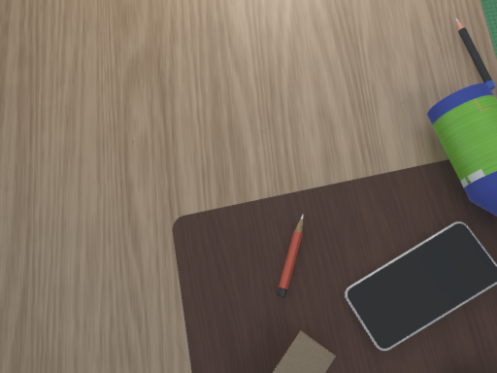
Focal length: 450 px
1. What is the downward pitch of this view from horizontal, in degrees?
73
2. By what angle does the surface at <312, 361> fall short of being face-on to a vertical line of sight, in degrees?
42
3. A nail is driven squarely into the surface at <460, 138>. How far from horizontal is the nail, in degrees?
41
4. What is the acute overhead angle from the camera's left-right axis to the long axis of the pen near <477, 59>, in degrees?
73
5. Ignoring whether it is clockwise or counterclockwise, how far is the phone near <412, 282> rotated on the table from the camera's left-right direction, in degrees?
30
